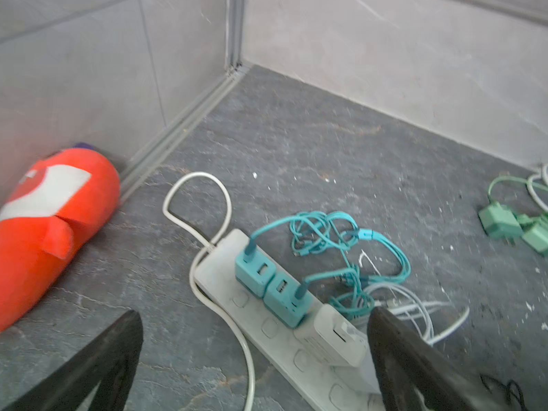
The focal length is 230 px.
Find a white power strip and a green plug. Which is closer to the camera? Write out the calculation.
White power strip: at (314, 378), depth ≈ 22.5 cm
Green plug: at (500, 224), depth ≈ 37.3 cm
Comparison: 22.5 < 37.3
Closer: white power strip
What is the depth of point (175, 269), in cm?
29.5
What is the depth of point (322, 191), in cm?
39.7
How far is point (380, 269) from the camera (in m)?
0.331
